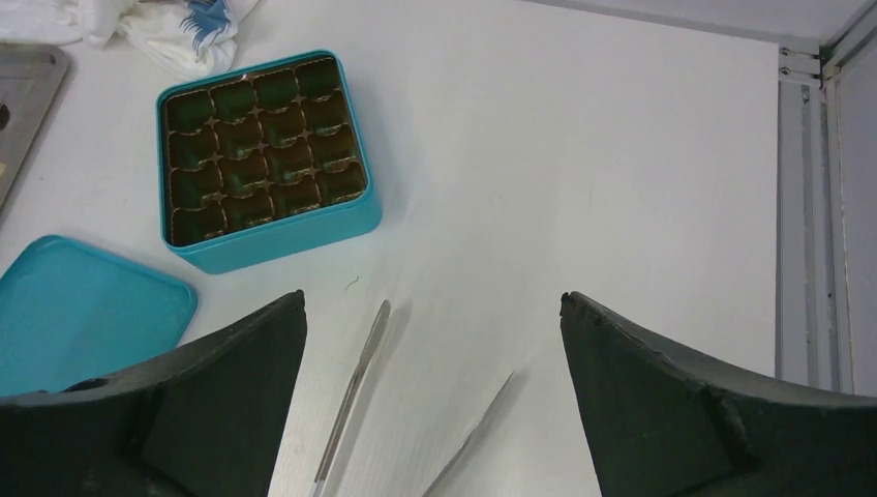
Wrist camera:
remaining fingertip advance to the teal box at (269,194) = 20.6 centimeters
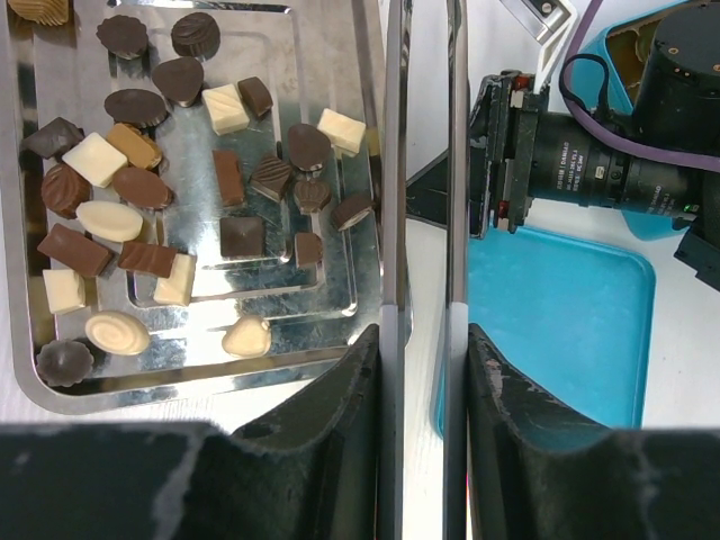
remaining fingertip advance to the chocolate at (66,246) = 12.9 centimeters
